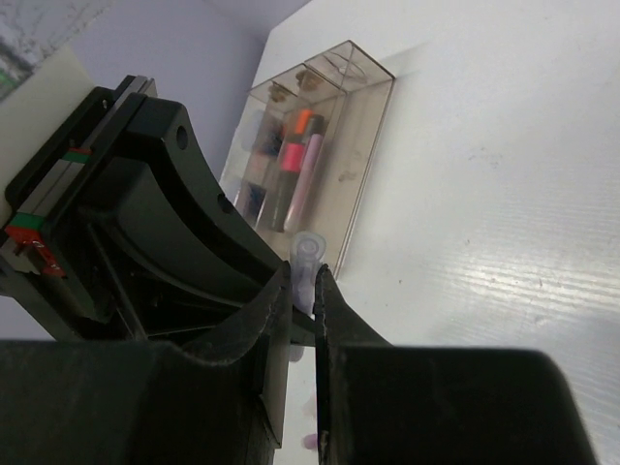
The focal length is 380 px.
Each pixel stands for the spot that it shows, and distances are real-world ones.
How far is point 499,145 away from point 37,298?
0.915 feet

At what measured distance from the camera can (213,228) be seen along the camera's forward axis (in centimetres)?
13.7

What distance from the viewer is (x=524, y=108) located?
26.4 centimetres

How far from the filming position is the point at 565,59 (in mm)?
251

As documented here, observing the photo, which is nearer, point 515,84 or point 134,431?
point 134,431

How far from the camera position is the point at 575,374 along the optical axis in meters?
0.196

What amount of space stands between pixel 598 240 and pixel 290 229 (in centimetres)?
29.8

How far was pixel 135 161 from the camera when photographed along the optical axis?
10.4 cm

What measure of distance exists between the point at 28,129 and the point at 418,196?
274 millimetres

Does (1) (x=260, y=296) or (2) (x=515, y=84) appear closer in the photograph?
(1) (x=260, y=296)

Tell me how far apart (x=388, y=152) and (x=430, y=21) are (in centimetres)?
13.8

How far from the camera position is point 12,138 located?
0.091m

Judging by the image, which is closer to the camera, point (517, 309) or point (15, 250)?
point (15, 250)

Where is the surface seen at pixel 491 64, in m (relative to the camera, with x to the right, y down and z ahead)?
(0.137, -0.131, 0.298)

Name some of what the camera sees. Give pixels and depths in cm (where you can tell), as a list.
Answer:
- pale pink bar (308, 179): 43.8 cm
- clear three-compartment tray (371, 145)

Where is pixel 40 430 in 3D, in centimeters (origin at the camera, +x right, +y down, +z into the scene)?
(-2.2, 1.6, 2.9)

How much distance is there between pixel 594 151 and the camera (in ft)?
0.722

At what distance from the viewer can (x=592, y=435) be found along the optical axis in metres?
0.029
